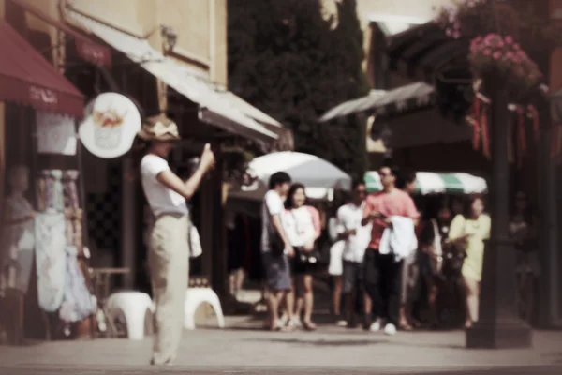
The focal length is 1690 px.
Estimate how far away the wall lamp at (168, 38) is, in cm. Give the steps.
Edge pixels: (165, 25), (168, 54)
True span ≈ 40.4 cm
Apparent span = √((168 - 165)² + (54 - 25)²) = 29 px
Distance = focal length × true span / apparent span = 1690 × 40.4 / 29 = 2354.3 cm
